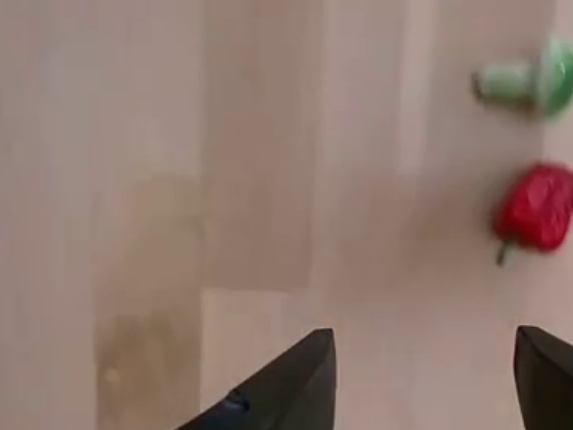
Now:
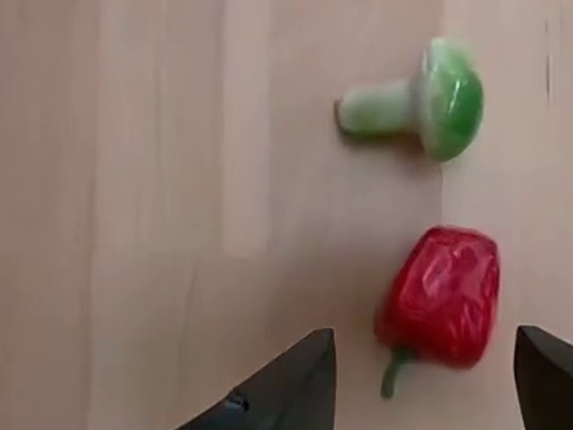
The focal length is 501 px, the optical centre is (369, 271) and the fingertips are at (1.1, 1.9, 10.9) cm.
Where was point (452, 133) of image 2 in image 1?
[556, 100]
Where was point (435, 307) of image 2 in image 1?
[535, 214]
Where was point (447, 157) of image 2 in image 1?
[550, 114]
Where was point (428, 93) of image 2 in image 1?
[544, 75]
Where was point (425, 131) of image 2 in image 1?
[538, 99]
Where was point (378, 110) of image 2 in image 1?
[507, 83]
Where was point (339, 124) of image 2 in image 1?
[477, 89]
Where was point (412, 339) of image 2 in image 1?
[518, 232]
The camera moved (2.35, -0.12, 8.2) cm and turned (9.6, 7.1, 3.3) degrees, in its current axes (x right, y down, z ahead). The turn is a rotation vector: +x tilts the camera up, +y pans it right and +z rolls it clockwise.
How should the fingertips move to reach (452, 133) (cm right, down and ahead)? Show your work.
In image 1: (556, 100)
Lens distortion: small
Without the rotation = (556, 100) rotated by (-9.6, -7.1, -3.3) degrees = (475, 186)
Disparity in y = 186 - 133 = 53 px
Pixels from centre = 186 - 271 = -85 px
Depth = (focal length * move down - pixels from centre * move ahead) / disparity = (501 * (-0.12) - (-85) * 8.2) / 53 = (-60.12 - (-697)) / 53 = 636.88 / 53 = 12.0 cm
Right of the camera = (x - centre x) * depth / focal length = (452 - 369) * 12.0 / 501 = 2.0 cm
Down from the camera = (y - centre y) * depth / focal length = (133 - 271) * 12.0 / 501 = -3.3 cm
From the fingertips = (right, down, depth) - fingertips = (2.0, -3.3, 12.0) - (1.1, 1.9, 10.9) = (0.9, -5.2, 1.1) cm
If I closed now, would that point be between the fingertips? no
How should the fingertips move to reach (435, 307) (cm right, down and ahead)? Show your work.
In image 1: (535, 214)
Lens distortion: small, but the point shifts too little to triangulate reliably
Depth by eye ~ 11.4 cm
Right of the camera = (x - centre x) * depth / focal length = (435 - 369) * 11.4 / 501 = 1.5 cm
Down from the camera = (y - centre y) * depth / focal length = (307 - 271) * 11.4 / 501 = 0.8 cm
From the fingertips = (right, down, depth) - fingertips = (1.5, 0.8, 11.4) - (1.1, 1.9, 10.9) = (0.4, -1.1, 0.5) cm
If I closed now, would that point be between the fingertips? maybe
